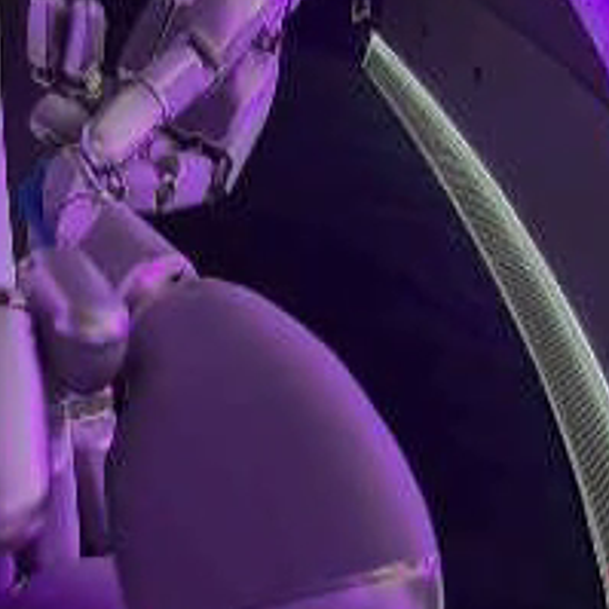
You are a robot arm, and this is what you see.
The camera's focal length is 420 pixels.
What is the depth value of the surface at (478,448), in metres? Return JSON.
Answer:
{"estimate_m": 1.30}
What is the depth value of the surface at (475,237), in metres? Return JSON.
Answer:
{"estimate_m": 2.06}
What is the depth value of the surface at (396,408), in metres? Return JSON.
Answer:
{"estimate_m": 1.21}
What is the depth value of the surface at (457,537), in metres? Return JSON.
Answer:
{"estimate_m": 1.08}
What is the depth value of the surface at (377,78), in metres? Return JSON.
Answer:
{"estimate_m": 2.74}
What is the depth value of the surface at (457,258), in metres? Return JSON.
Answer:
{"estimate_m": 1.89}
What's the depth to the surface at (457,353), in metres? Return JSON.
Answer:
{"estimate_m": 1.50}
Roughly how far is the surface at (478,448) from the surface at (377,78) in the actual scene, in metres? Return JSON.
Answer:
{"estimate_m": 2.11}
